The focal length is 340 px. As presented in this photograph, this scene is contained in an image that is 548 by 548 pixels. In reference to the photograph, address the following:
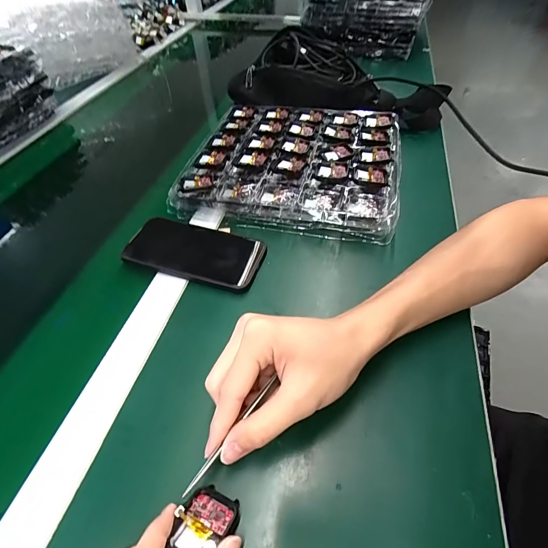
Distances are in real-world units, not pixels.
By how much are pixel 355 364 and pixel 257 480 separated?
11.4cm

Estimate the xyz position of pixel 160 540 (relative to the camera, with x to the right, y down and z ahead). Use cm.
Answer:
(-6.8, 16.0, 20.3)

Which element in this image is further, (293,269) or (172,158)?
(172,158)

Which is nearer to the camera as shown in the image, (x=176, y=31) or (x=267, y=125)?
(x=267, y=125)

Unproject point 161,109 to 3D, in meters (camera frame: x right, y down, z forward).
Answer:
(-0.353, -0.515, 1.054)

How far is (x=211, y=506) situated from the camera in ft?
0.763

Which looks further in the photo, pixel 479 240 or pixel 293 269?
pixel 293 269

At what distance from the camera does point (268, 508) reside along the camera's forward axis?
0.784ft

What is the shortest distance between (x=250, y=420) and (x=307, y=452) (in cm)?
6.4

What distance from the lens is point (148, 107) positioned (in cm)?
99.9

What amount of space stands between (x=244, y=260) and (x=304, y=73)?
36.4 cm

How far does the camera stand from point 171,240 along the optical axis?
1.363ft

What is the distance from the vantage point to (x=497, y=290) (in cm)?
32.2

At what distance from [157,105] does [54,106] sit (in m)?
0.377

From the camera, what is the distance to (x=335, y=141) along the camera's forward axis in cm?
48.8

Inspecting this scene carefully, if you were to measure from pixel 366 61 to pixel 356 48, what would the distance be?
0.038m

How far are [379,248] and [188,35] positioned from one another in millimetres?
1269

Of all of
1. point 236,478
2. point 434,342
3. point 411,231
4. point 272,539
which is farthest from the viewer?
point 411,231

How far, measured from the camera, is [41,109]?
0.692 metres

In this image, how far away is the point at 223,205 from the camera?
1.422 feet

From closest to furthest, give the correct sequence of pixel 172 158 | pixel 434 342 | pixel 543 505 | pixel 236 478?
pixel 236 478, pixel 434 342, pixel 543 505, pixel 172 158

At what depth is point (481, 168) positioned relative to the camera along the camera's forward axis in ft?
4.337

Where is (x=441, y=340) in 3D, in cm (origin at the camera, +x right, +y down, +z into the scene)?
(15.7, 6.2, 31.4)
